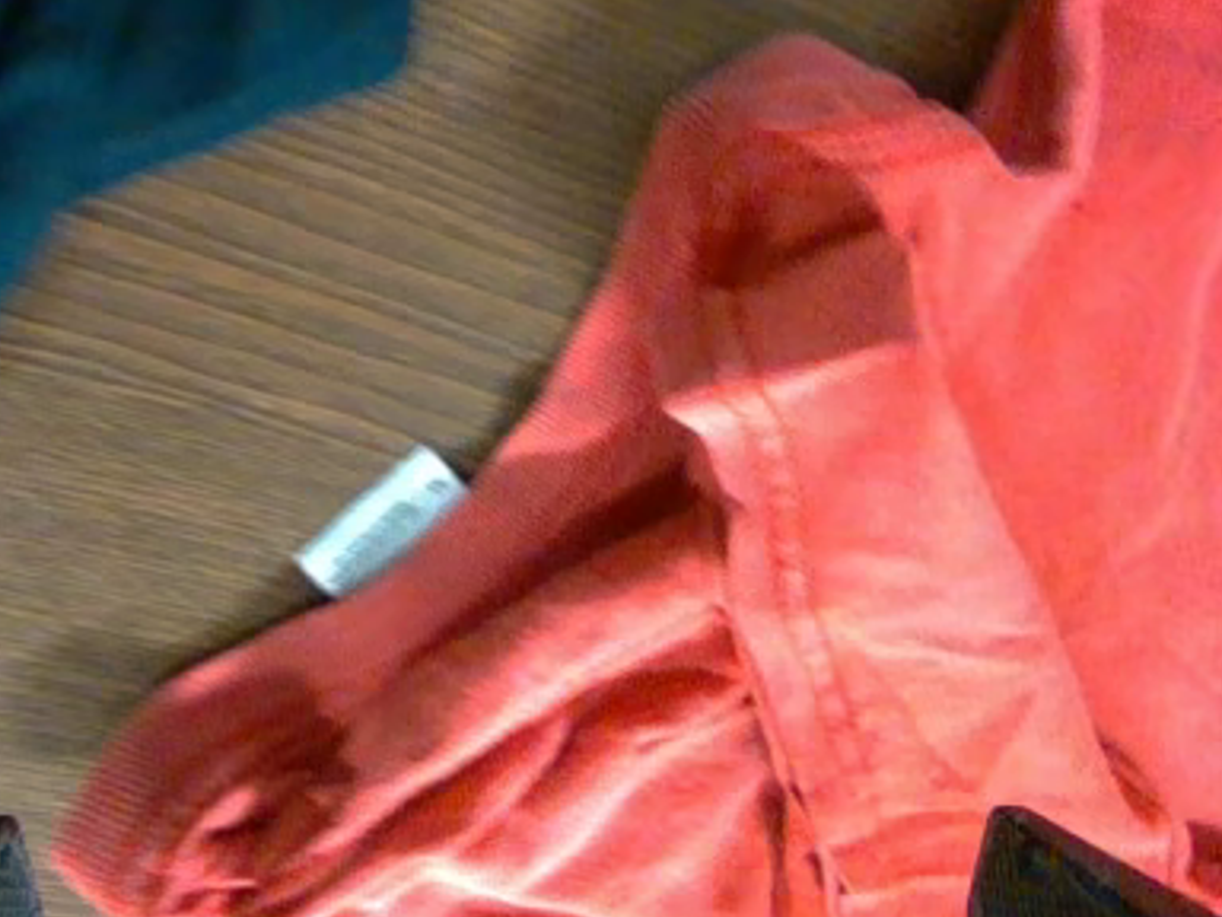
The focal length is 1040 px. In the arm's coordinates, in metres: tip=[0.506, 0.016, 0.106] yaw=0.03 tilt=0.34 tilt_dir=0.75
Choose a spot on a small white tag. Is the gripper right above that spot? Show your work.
Small white tag: at (393, 514)
Going straight down, the gripper lands at: (364, 549)
Gap right in the image ~ 0.006 m
Gap up in the image ~ 0.006 m
Image right, in the arm's axes = (cos(yaw), sin(yaw)) = (cos(0.03), sin(0.03)) = (1.000, 0.030)
Image up, in the arm's axes = (-sin(yaw), cos(yaw)) = (-0.030, 1.000)
Move = gap right * image right + gap up * image up = 0.006 * (1.000, 0.030) + 0.006 * (-0.030, 1.000) = (0.006, 0.006) m
Goal = tip + move = (0.506, 0.016) + (0.006, 0.006) = (0.512, 0.022) m
Distance to move = sqrt(0.006**2 + 0.006**2) = 0.008 m
Lined up (within 0.02 m)? 0.008 < 0.02, so yes
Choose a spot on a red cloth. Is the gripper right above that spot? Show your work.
Red cloth: at (860, 520)
Going straight down, the gripper lands at: (364, 549)
Gap right in the image ~ 0.079 m
Gap up in the image ~ 0.012 m
Image right, in the arm's axes = (cos(yaw), sin(yaw)) = (cos(0.03), sin(0.03)) = (1.000, 0.030)
Image up, in the arm's axes = (-sin(yaw), cos(yaw)) = (-0.030, 1.000)
Move = gap right * image right + gap up * image up = 0.079 * (1.000, 0.030) + 0.012 * (-0.030, 1.000) = (0.079, 0.014) m
Goal = tip + move = (0.506, 0.016) + (0.079, 0.014) = (0.585, 0.030) m
Distance to move = sqrt(0.079**2 + 0.014**2) = 0.080 m
Lined up (within 0.02 m)? 0.080 >= 0.02, so no
